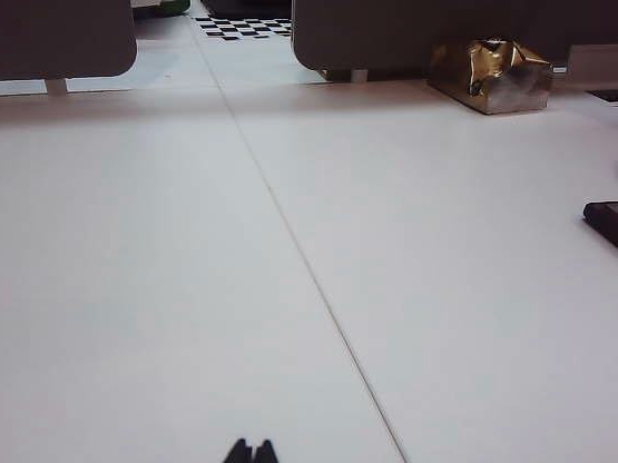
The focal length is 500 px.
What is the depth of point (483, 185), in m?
0.487
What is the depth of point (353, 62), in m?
0.717
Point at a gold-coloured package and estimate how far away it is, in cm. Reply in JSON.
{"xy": [491, 75], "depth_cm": 64.8}
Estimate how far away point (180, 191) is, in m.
0.447
